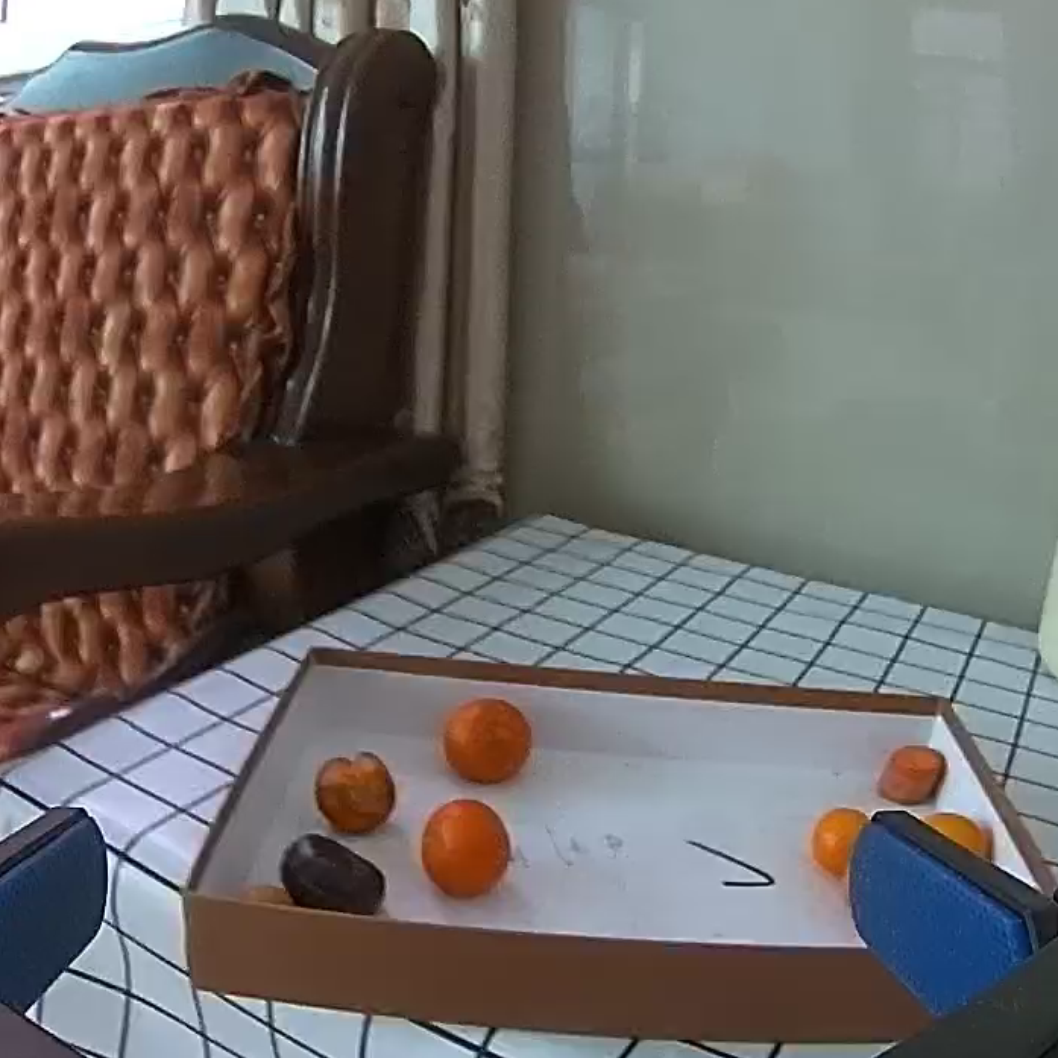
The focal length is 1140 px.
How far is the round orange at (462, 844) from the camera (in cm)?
47.5
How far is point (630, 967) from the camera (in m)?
0.372
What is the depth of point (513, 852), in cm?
48.9
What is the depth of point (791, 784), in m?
0.552
